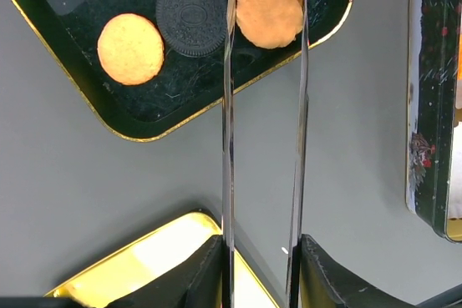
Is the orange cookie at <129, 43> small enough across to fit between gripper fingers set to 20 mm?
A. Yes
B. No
B
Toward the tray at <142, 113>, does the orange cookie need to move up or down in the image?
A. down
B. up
A
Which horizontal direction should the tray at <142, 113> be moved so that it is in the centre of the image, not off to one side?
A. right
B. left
A
